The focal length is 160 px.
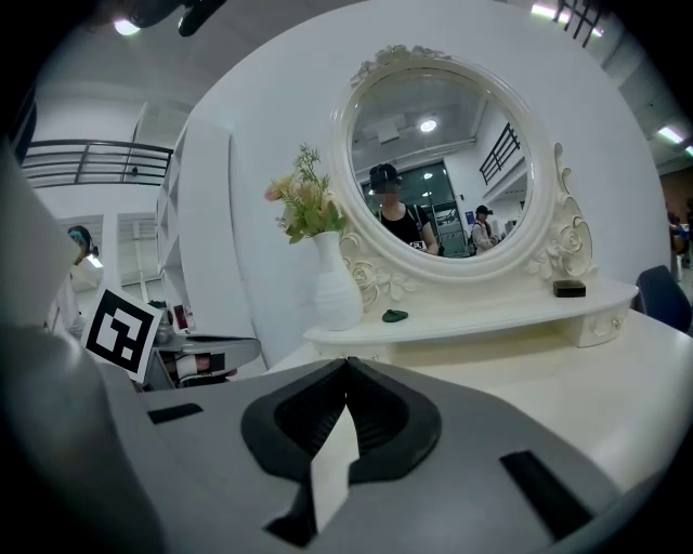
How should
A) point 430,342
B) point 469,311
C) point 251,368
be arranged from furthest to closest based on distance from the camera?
1. point 251,368
2. point 430,342
3. point 469,311

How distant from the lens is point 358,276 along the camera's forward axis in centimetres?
37.9

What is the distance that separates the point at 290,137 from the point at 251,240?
0.43 m

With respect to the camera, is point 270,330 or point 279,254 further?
point 270,330

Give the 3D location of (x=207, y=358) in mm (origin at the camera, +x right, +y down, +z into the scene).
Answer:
(-139, 81, 123)

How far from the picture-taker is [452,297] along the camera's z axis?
0.32 m

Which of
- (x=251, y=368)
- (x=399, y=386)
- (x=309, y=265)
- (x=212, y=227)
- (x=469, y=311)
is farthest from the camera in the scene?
(x=251, y=368)

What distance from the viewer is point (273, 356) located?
26.72 inches

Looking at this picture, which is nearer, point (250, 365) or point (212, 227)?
point (212, 227)

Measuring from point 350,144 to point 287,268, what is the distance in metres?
0.44

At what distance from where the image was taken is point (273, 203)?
549 millimetres

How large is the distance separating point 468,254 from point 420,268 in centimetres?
10.6

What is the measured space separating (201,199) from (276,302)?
57.1 centimetres

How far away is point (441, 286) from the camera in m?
0.32

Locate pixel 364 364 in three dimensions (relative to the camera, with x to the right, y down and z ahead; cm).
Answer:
(1.0, 5.4, 9.5)

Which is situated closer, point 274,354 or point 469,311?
point 469,311

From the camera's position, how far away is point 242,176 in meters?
0.61

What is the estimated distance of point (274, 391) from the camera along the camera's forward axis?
61 millimetres

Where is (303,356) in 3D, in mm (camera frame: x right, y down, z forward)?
(-122, 220, 421)

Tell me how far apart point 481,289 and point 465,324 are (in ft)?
0.39

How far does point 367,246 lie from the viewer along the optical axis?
376 mm

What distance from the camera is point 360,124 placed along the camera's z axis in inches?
14.28

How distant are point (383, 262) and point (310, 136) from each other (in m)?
0.49
